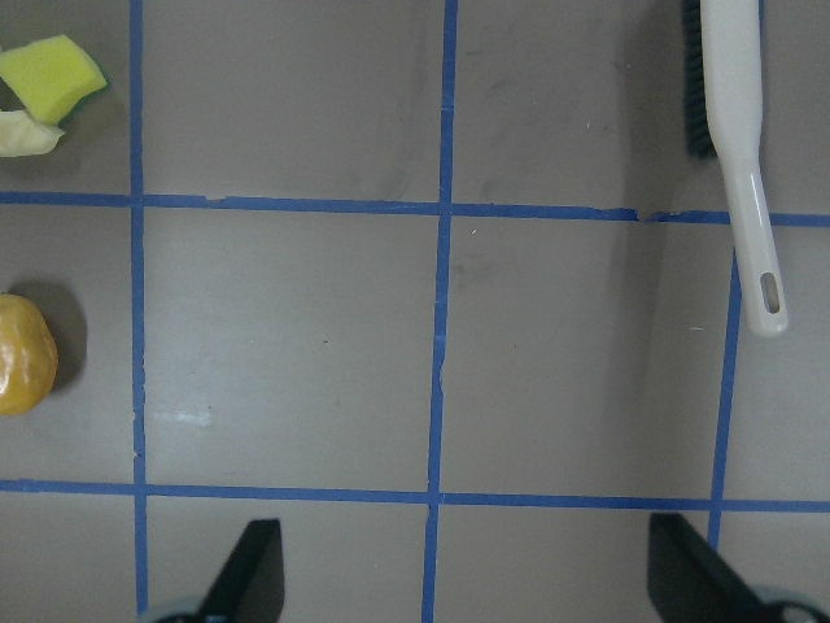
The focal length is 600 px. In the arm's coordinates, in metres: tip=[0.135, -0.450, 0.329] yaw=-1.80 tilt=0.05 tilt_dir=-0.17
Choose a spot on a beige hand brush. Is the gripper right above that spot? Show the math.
Beige hand brush: pixel (746, 144)
Going straight down, the gripper lands at: (435, 364)
Offset right in the picture: about 0.219 m
Offset up in the picture: about 0.160 m
Picture right, in the arm's axes = (cos(yaw), sin(yaw)) = (cos(-1.80), sin(-1.80)) = (-0.227, -0.974)
Picture up, in the arm's axes = (-sin(yaw), cos(yaw)) = (0.974, -0.227)
Move = offset right * picture right + offset up * picture up = 0.219 * (-0.227, -0.974) + 0.160 * (0.974, -0.227) = (0.106, -0.250) m
Goal = tip + move = (0.135, -0.450) + (0.106, -0.250) = (0.241, -0.700) m
Length of the move = sqrt(0.106^2 + (-0.250)^2) = 0.272 m
Lined up (within 0.02 m)? 0.272 >= 0.02, so no
